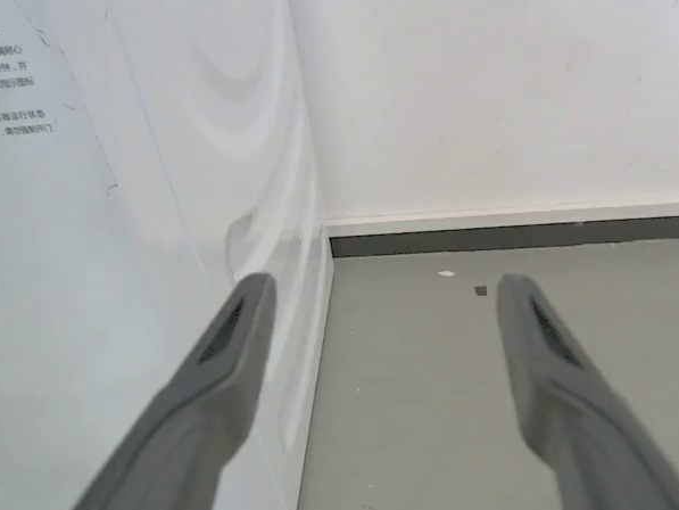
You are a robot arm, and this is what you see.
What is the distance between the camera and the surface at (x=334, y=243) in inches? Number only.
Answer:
34.9
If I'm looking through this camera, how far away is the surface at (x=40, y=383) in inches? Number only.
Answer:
13.7
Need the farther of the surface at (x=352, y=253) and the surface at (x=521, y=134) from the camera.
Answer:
surface at (x=352, y=253)
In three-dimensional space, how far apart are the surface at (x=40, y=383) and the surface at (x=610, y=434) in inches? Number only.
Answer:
13.9
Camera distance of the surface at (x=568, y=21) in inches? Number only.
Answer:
26.4
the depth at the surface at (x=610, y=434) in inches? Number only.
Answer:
3.0
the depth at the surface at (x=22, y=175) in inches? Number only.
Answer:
10.3
